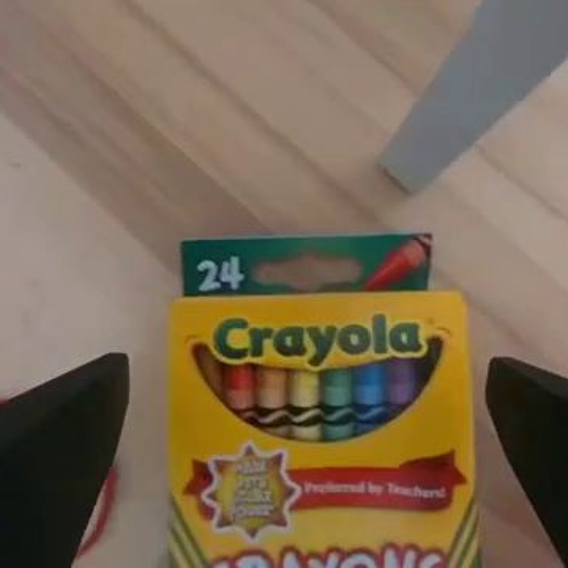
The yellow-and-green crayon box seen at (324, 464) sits 2.2 cm from the gripper's fingertips.
